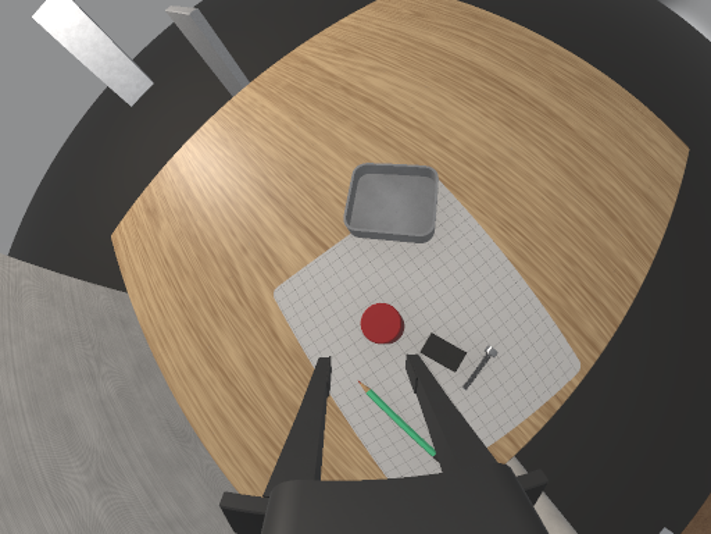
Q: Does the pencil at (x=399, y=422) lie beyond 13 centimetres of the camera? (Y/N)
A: Y
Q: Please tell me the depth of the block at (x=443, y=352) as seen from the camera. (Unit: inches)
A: 12.1
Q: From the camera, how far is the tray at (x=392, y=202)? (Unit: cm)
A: 37.8
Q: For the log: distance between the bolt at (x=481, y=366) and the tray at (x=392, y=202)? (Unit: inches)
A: 9.0
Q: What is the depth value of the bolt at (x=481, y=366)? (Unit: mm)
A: 297
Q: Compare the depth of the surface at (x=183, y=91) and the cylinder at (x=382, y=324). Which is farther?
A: surface at (x=183, y=91)
